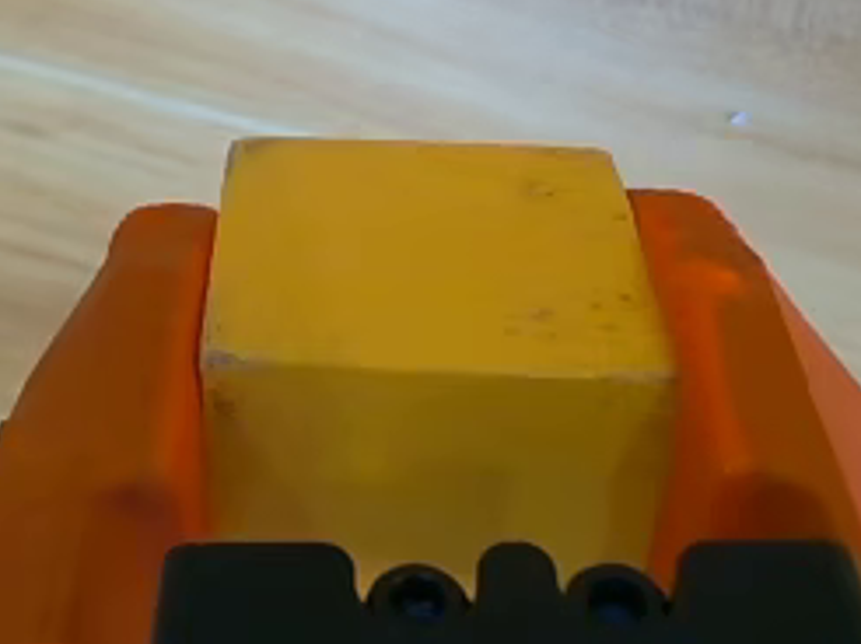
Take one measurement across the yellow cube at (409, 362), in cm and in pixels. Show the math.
True span ≈ 4.0 cm
Opposite edges: (201, 362), (670, 362)
Span in pixels = 670 - 201 = 469 px
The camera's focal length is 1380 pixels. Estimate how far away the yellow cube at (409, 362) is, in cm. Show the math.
Depth = focal length · true span / span in pixels = 1380 · 4.0 / 469 = 11.8 cm
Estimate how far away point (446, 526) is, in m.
0.124
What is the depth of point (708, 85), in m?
0.257
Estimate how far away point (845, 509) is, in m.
0.097
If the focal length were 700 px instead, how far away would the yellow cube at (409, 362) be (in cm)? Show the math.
Depth = focal length · true span / span in pixels = 700 · 4.0 / 469 = 6.0 cm
